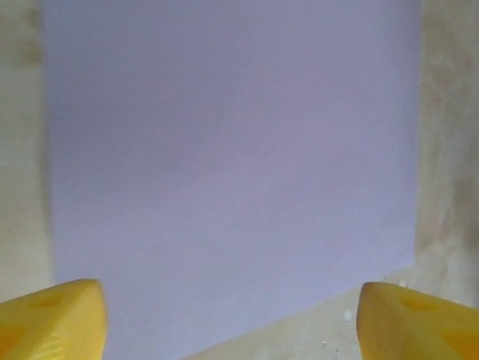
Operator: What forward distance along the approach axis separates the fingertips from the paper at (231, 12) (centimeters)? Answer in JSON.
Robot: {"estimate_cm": 9.8}
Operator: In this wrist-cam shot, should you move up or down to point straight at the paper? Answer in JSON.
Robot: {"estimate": "up"}
